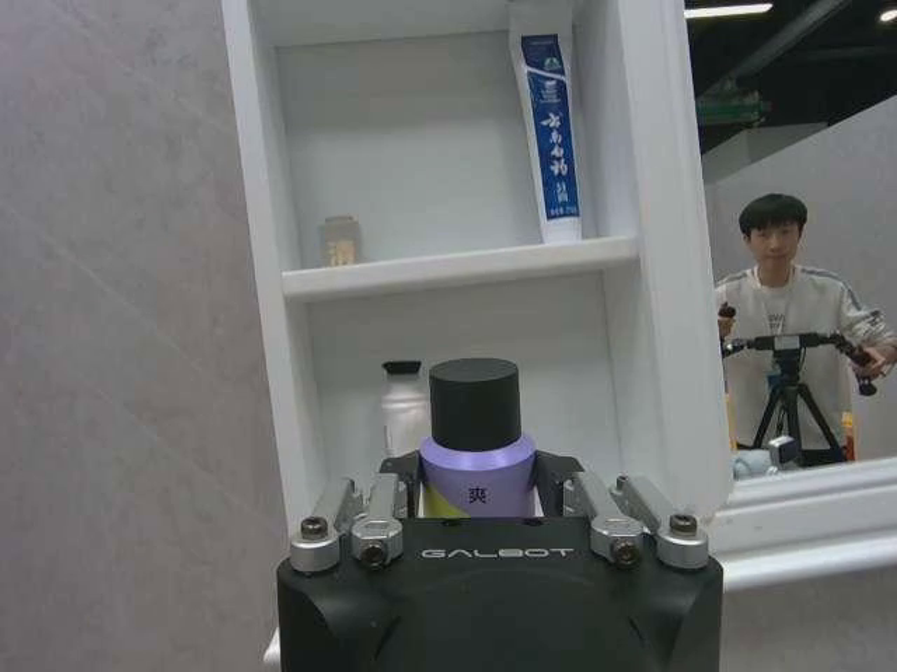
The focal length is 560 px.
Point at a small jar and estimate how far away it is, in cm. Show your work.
Location: (338, 242)
Edges: (323, 241), (359, 241)
Apparent span = 359 − 323 = 36 px
Actual span ≈ 2.8 cm
Distance = focal length × actual span / apparent span = 560 × 2.8 / 36 = 43.6 cm
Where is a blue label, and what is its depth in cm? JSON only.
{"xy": [547, 121], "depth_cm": 45.1}
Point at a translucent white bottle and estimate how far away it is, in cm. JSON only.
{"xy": [404, 408], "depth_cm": 43.1}
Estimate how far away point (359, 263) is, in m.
0.40
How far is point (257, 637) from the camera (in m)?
0.50
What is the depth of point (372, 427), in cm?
49.6
